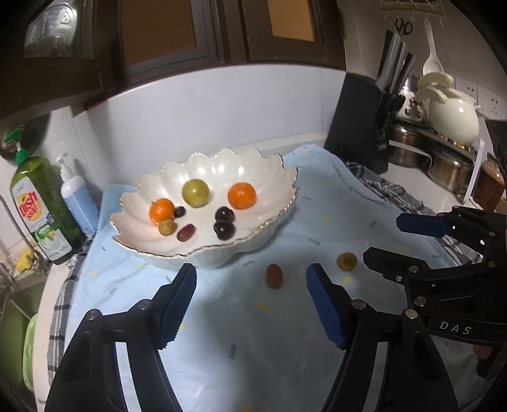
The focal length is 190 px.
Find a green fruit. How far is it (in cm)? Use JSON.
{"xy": [196, 190], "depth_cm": 31.2}
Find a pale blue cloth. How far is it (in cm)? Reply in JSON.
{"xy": [284, 365], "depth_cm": 13.2}
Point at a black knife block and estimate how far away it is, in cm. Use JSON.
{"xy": [363, 113], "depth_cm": 31.8}
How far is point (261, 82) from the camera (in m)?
0.36
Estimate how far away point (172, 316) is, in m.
0.07
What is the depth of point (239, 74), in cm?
33.3
